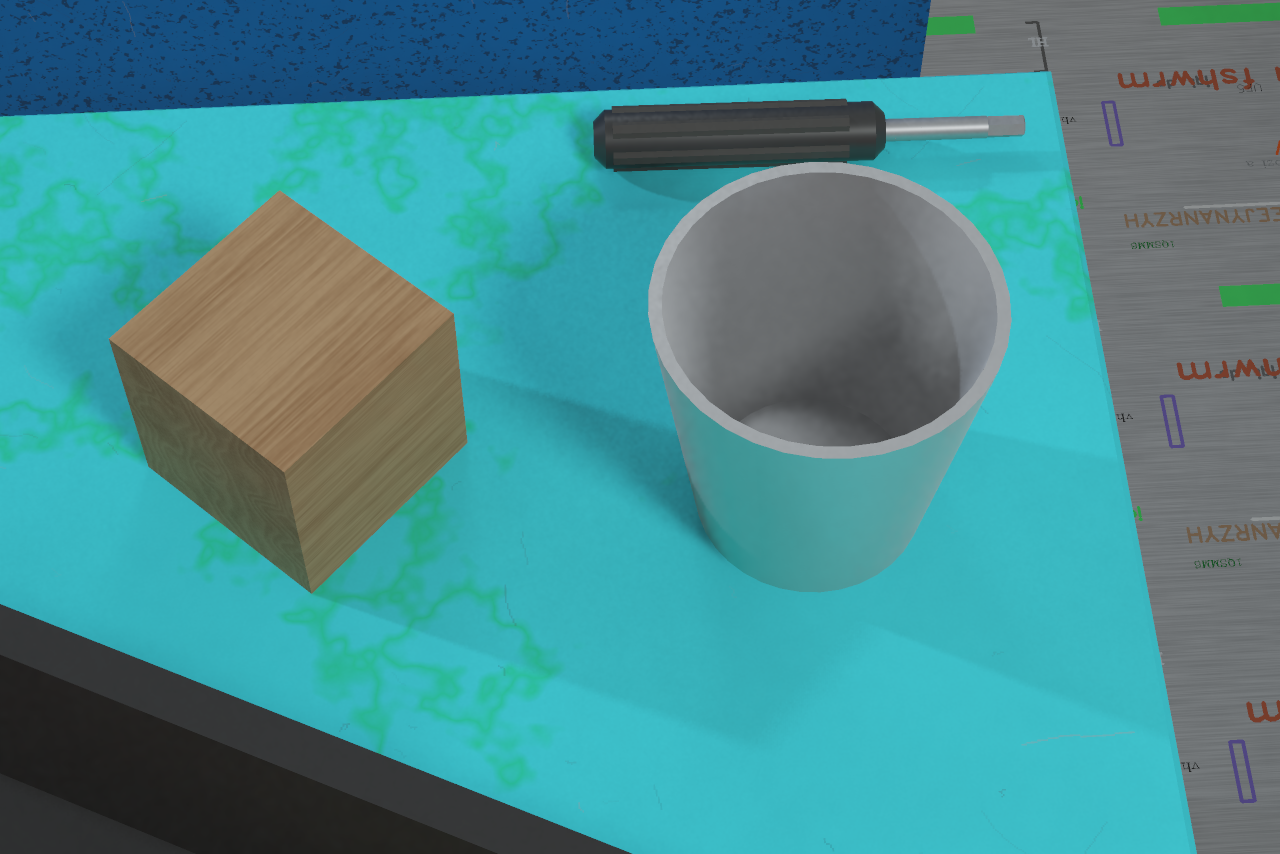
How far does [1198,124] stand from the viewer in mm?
1853

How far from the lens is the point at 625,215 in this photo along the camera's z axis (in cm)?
66.9

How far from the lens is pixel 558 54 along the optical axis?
98.7 centimetres

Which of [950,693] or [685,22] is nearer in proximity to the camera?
[950,693]

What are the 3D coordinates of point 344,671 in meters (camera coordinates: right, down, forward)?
(-0.070, 0.058, 0.597)

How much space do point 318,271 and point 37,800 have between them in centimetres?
13.7

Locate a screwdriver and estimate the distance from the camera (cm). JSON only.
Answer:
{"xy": [769, 133], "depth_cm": 66.5}

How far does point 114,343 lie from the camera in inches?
22.81

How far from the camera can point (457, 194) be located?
673mm

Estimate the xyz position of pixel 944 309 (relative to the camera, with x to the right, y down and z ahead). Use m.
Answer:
(0.070, -0.027, 0.585)

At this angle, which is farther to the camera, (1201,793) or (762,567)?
(1201,793)

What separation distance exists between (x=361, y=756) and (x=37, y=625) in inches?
2.91

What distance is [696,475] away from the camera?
584mm

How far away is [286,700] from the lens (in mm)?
593

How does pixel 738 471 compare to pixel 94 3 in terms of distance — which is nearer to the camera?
pixel 738 471

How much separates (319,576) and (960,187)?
7.94 inches

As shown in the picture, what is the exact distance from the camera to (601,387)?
640mm

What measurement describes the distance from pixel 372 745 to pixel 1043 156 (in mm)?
243
